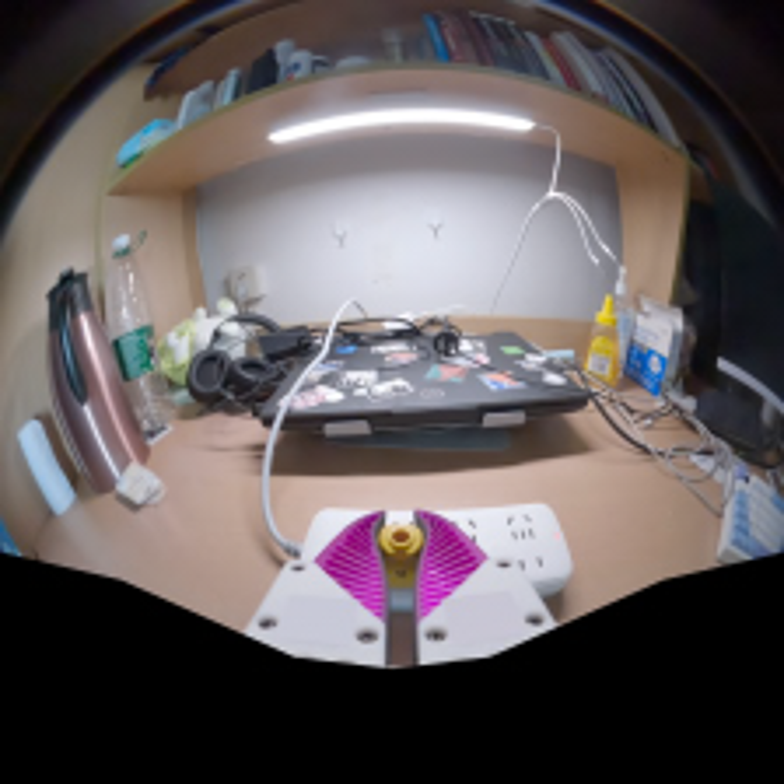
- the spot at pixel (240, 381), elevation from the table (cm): 5.0
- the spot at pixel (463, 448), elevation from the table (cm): 0.0
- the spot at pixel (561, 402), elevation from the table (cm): 5.4
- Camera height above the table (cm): 20.2
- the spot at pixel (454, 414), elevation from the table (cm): 5.1
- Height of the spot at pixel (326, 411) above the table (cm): 5.8
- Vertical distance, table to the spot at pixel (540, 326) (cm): 6.0
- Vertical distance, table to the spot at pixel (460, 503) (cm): 0.0
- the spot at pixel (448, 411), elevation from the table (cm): 5.5
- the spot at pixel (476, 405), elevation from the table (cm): 5.8
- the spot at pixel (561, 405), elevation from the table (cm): 5.0
